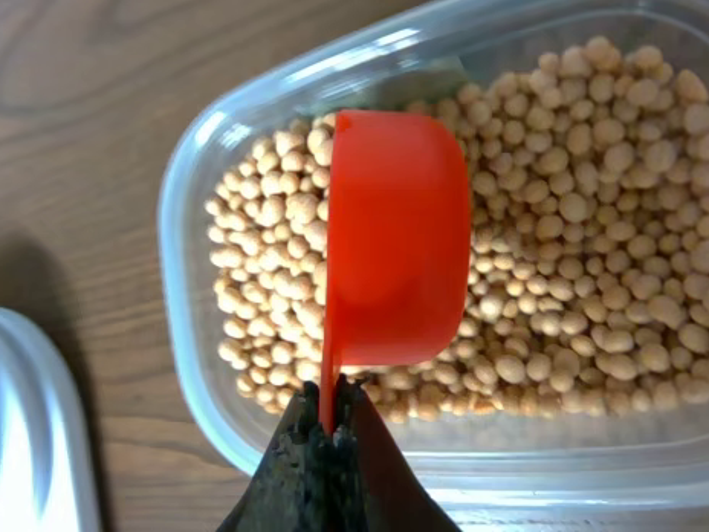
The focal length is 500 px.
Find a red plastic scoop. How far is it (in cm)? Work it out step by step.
Location: (401, 193)
Endpoints: (327, 270), (464, 277)
Apparent span = √((464 - 327)² + (277 - 270)²) = 137 px
Real span ≈ 2.8 cm
Depth = focal length · real span / apparent span = 500 · 2.8 / 137 = 10.2 cm
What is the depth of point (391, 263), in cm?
9.3
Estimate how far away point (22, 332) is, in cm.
27.2
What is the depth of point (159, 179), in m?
0.253
